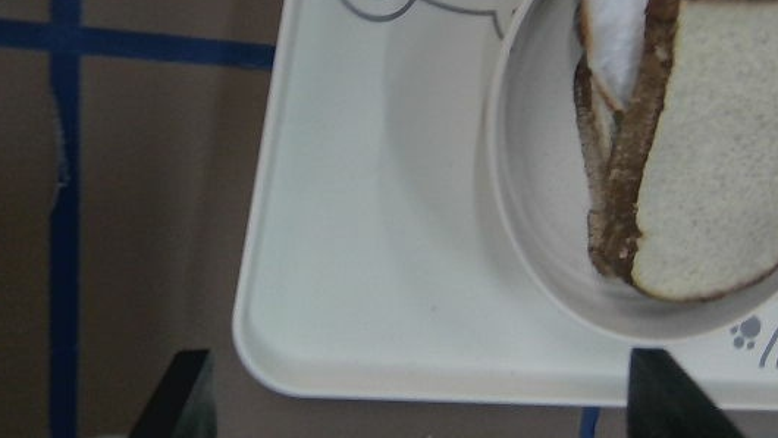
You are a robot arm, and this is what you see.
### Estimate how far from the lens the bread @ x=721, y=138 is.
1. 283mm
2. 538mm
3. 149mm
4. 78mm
1

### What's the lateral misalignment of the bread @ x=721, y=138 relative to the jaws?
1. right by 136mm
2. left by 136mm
1

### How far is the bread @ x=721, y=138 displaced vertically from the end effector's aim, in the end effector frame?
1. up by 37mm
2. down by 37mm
1

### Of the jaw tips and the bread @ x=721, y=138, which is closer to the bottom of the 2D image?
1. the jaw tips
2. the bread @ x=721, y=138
1

